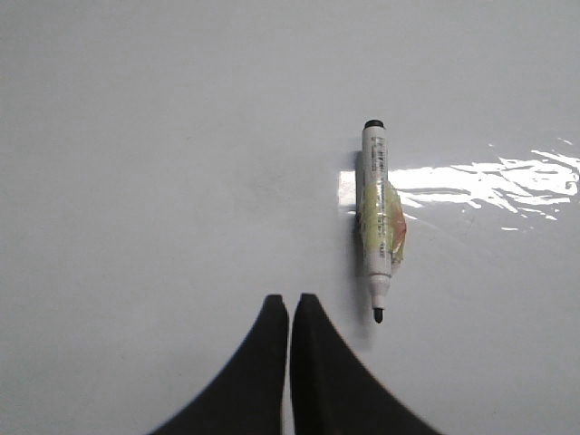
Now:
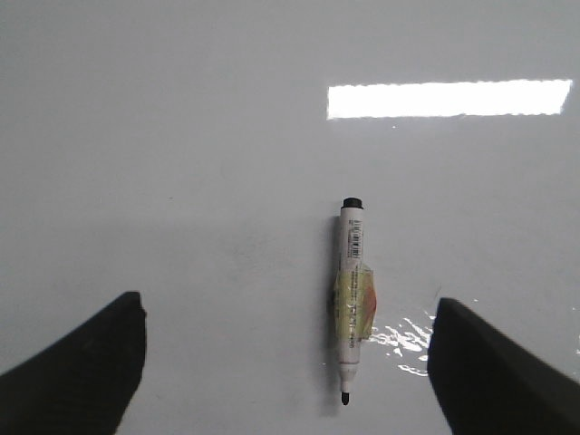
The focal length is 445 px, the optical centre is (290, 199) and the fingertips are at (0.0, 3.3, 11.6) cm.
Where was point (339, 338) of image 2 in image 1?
[367, 251]
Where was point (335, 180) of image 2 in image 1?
[355, 112]
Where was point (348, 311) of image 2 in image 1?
[376, 221]
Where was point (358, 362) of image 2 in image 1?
[390, 276]
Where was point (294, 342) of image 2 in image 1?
[318, 271]
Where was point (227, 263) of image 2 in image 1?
[244, 195]
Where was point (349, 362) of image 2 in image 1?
[380, 272]
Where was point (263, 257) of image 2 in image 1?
[282, 189]
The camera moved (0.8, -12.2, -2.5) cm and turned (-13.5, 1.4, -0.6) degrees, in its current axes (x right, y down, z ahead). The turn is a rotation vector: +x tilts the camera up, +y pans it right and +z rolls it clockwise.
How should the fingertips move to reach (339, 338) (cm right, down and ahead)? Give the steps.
In image 1: (367, 251)
Lens distortion: small
Corrected for the turn = (367, 251) rotated by (13.5, -1.4, 0.6) degrees = (356, 146)
Shift in y = 146 - 338 = -192 px
Pixels from centre = 146 - 199 = -53 px
Depth = (focal length · move down - pixels from centre · move ahead) / shift = (445 · (-12.2) - (-53) · (-2.5)) / (-192) = (-5429 - 132.5) / (-192) = -5561.5 / (-192) = 29.0 cm
Right of the camera = (x - centre x) · depth / focal length = (339 - 290) · 29.0 / 445 = 3.2 cm
Down from the camera = (y - centre y) · depth / focal length = (338 - 199) · 29.0 / 445 = 9.1 cm
From the fingertips = (right, down, depth) - fingertips = (3.2, 9.1, 29.0) - (0.0, 3.3, 11.6) = (3.2, 5.8, 17.4) cm
Would the fingertips close on that exact spot? no
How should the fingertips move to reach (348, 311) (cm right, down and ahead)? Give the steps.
In image 1: (376, 221)
Lens distortion: small
Corrected for the turn = (376, 221) rotated by (13.5, -1.4, 0.6) degrees = (366, 116)
Shift in y = 116 - 311 = -195 px
Pixels from centre = 116 - 199 = -83 px
Depth = (focal length · move down - pixels from centre · move ahead) / shift = (445 · (-12.2) - (-83) · (-2.5)) / (-195) = (-5429 - 207.5) / (-195) = -5636.5 / (-195) = 28.9 cm
Right of the camera = (x - centre x) · depth / focal length = (348 - 290) · 28.9 / 445 = 3.8 cm
Down from the camera = (y - centre y) · depth / focal length = (311 - 199) · 28.9 / 445 = 7.3 cm
From the fingertips = (right, down, depth) - fingertips = (3.8, 7.3, 28.9) - (0.0, 3.3, 11.6) = (3.8, 4.0, 17.3) cm
Would the fingertips close on that exact spot? no
